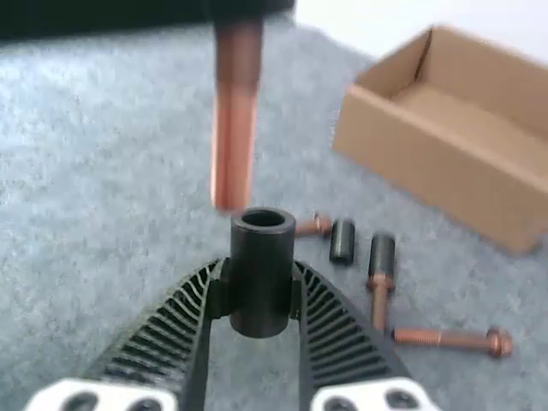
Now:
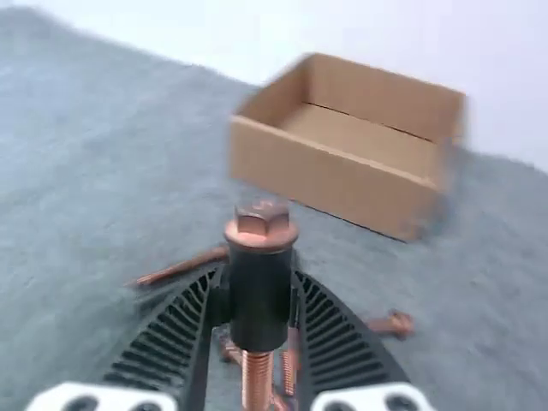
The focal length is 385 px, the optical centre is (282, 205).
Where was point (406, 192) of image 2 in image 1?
[533, 198]
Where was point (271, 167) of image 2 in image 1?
[377, 146]
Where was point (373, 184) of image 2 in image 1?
[495, 183]
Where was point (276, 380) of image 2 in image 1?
hidden
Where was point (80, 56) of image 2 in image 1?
hidden
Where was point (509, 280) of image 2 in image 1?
out of view
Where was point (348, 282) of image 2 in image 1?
[445, 284]
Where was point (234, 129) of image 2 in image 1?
[345, 100]
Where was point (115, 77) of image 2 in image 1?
hidden
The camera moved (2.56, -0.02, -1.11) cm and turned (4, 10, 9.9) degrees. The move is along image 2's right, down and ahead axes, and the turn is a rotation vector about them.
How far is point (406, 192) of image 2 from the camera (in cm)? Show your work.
In image 1: (533, 198)
Lens distortion: small
Without the rotation = (533, 198) rotated by (-4, -10, -9.9) degrees = (444, 191)
Shift in x = 444 − 406 = 38 px
Pixels from centre = 444 − 282 = 162 px
Depth = (focal length × move right − pixels from centre × move ahead) ÷ shift = (385 × 2.56 − 162 × (-1.11)) ÷ 38 = (985.6 − (-179.82)) ÷ 38 = 1165.42 ÷ 38 = 30.7 cm
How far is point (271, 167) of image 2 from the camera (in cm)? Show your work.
In image 1: (377, 146)
Lens distortion: small
Without the rotation = (377, 146) rotated by (-4, -10, -9.9) degrees = (299, 165)
Shift in x = 299 − 271 = 28 px
Pixels from centre = 299 − 282 = 17 px
Depth = (focal length × move right − pixels from centre × move ahead) ÷ shift = (385 × 2.56 − 17 × (-1.11)) ÷ 28 = (985.6 − (-18.87)) ÷ 28 = 1004.47 ÷ 28 = 35.9 cm
